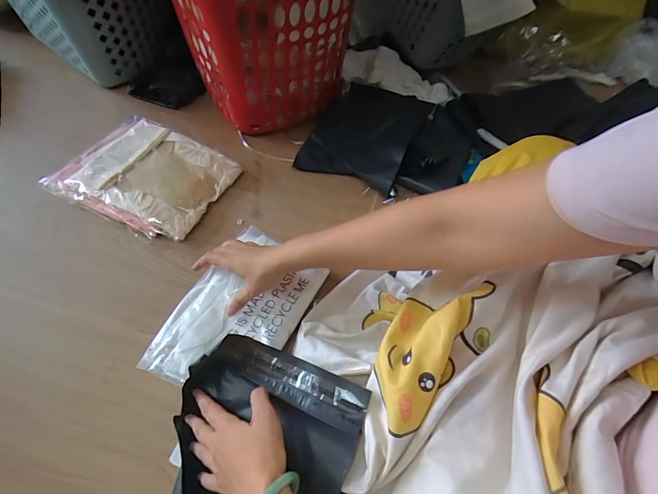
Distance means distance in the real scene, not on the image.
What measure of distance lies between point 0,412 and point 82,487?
16.4 centimetres

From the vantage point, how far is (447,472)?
33.6 centimetres

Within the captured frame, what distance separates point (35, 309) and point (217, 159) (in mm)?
388

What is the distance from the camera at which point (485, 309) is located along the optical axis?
411mm

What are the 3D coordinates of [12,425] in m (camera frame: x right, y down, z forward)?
(-0.426, 0.240, 0.466)

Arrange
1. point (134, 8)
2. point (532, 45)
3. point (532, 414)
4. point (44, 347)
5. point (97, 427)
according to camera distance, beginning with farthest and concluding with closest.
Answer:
1. point (532, 45)
2. point (134, 8)
3. point (44, 347)
4. point (97, 427)
5. point (532, 414)

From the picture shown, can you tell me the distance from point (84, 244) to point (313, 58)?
0.535 meters

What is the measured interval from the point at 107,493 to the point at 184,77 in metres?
0.799

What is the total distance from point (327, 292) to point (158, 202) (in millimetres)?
345

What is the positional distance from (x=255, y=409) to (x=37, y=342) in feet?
1.262

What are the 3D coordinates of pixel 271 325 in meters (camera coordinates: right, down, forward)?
(-0.085, 0.116, 0.510)

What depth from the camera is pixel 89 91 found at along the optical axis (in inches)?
32.06

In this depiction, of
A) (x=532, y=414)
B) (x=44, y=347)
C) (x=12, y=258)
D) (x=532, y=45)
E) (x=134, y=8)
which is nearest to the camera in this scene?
(x=532, y=414)

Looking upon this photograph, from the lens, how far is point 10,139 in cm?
76.5

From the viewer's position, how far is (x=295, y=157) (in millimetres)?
737

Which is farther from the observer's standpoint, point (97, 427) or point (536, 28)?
point (536, 28)

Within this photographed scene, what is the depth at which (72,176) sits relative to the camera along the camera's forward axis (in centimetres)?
64.1

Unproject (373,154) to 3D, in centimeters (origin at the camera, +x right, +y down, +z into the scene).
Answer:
(8.9, -18.6, 69.8)

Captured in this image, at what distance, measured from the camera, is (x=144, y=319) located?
0.543 meters

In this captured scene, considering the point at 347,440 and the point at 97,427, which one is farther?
the point at 97,427

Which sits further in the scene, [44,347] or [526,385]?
[44,347]

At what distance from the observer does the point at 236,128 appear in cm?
75.2

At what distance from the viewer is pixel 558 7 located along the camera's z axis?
81.6cm
